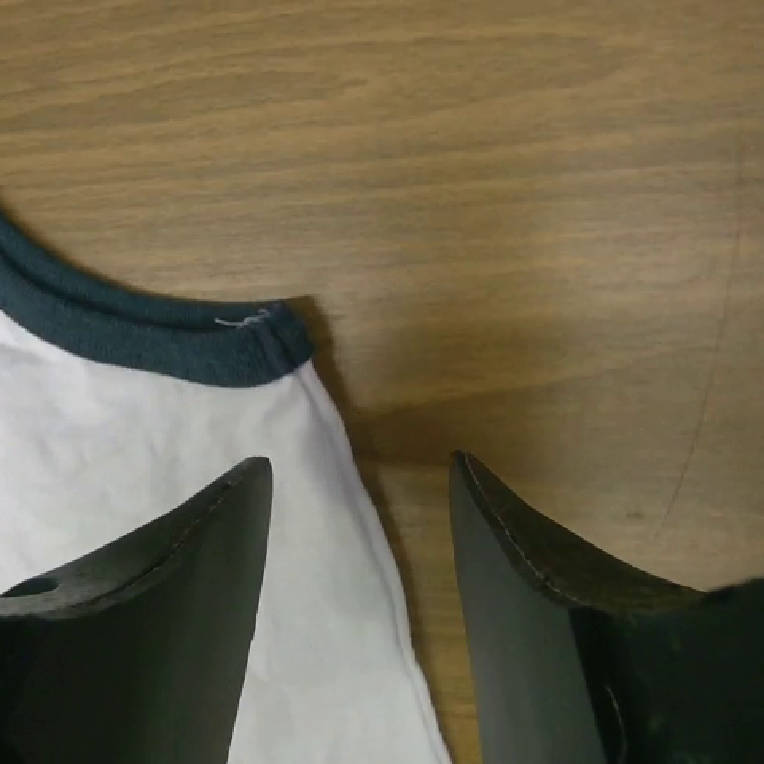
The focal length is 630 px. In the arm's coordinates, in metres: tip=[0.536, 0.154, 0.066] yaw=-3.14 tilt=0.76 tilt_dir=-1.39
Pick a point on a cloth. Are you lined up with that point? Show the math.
Cloth: pixel (53, 406)
Spot straight below the gripper: (380, 441)
Error right in the picture ≈ -0.104 m
Error up in the picture ≈ 0.008 m
Picture right, in the arm's axes = (cos(yaw), sin(yaw)) = (cos(-3.14), sin(-3.14)) = (-1.000, -0.002)
Picture up, in the arm's axes = (-sin(yaw), cos(yaw)) = (0.002, -1.000)
Move = error right × picture right + error up × picture up = -0.104 × (-1.000, -0.002) + 0.008 × (0.002, -1.000) = (0.104, -0.008) m
Goal = tip + move = (0.536, 0.154) + (0.104, -0.008) = (0.640, 0.146) m
Distance to move = √(0.104² + (-0.008)²) = 0.104 m
Lined up (within 0.02 m)? 0.104 ≥ 0.02, so no
